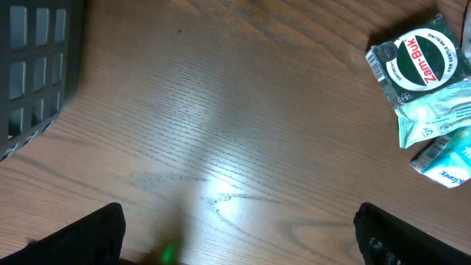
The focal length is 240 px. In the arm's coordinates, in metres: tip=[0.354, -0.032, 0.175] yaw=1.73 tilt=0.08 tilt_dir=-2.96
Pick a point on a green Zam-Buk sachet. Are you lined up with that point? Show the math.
Green Zam-Buk sachet: at (419, 63)
Where the gripper would land: (236, 103)
Gap right in the image ≈ 0.165 m
Gap up in the image ≈ 0.048 m
Image right, in the arm's axes = (cos(yaw), sin(yaw)) = (cos(1.73), sin(1.73)) = (-0.159, 0.987)
Image up, in the arm's axes = (-sin(yaw), cos(yaw)) = (-0.987, -0.159)
Move = gap right * image right + gap up * image up = 0.165 * (-0.159, 0.987) + 0.048 * (-0.987, -0.159) = (-0.074, 0.155) m
New position = tip + move = (0.354, -0.032) + (-0.074, 0.155) = (0.280, 0.123) m
Distance to move = sqrt((-0.074)^2 + 0.155^2) = 0.172 m
Lined up (within 0.02 m)? 0.172 >= 0.02, so no
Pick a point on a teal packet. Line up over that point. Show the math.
Teal packet: at (442, 163)
Where the gripper would land: (236, 103)
Gap right in the image ≈ 0.225 m
Gap up in the image ≈ -0.056 m
Image right, in the arm's axes = (cos(yaw), sin(yaw)) = (cos(1.73), sin(1.73)) = (-0.159, 0.987)
Image up, in the arm's axes = (-sin(yaw), cos(yaw)) = (-0.987, -0.159)
Move = gap right * image right + gap up * image up = 0.225 * (-0.159, 0.987) + (-0.056) * (-0.987, -0.159) = (0.019, 0.231) m
New position = tip + move = (0.354, -0.032) + (0.019, 0.231) = (0.373, 0.199) m
Distance to move = sqrt(0.019^2 + 0.231^2) = 0.232 m
Lined up already (within 0.02 m)? 0.232 >= 0.02, so no
